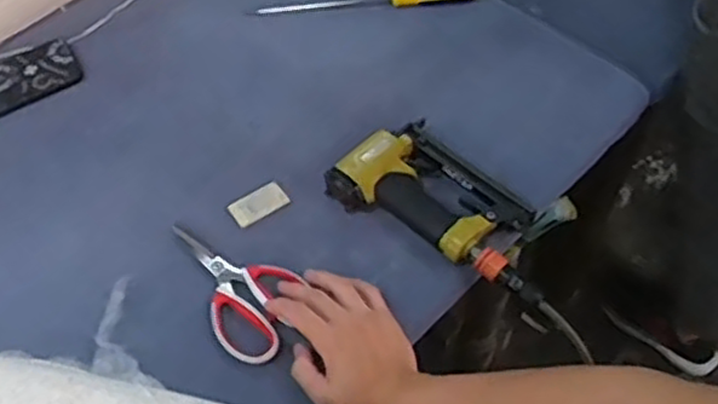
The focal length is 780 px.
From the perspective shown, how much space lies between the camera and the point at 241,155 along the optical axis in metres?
0.93

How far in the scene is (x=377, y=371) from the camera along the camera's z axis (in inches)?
28.48

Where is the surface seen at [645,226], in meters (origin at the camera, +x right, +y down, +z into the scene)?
(0.698, 0.060, 1.889)

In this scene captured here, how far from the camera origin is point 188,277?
32.24 inches

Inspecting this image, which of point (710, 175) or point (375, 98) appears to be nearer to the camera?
point (375, 98)

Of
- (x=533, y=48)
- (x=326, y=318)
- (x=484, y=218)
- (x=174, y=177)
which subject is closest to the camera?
(x=326, y=318)

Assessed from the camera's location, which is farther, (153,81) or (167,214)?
(153,81)

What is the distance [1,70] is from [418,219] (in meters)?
0.57

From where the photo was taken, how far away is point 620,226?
1909mm

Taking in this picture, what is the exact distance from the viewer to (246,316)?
787mm

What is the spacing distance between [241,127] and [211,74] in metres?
0.11

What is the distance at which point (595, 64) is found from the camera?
3.290 feet

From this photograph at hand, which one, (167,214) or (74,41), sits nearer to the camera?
(167,214)

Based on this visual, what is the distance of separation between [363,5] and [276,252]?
15.51 inches

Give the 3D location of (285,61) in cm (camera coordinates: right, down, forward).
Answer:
(-9.6, -18.3, 101.9)

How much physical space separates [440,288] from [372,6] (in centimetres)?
43.3

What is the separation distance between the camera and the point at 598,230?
192.5 centimetres

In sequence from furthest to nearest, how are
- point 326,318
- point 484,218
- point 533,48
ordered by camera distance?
point 533,48 → point 484,218 → point 326,318

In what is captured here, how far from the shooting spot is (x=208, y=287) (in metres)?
0.81

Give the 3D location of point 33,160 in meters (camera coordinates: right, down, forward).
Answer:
(-0.392, -0.050, 0.947)

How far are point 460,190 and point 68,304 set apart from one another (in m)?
0.44

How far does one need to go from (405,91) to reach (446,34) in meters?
0.10

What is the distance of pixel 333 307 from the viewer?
29.79 inches
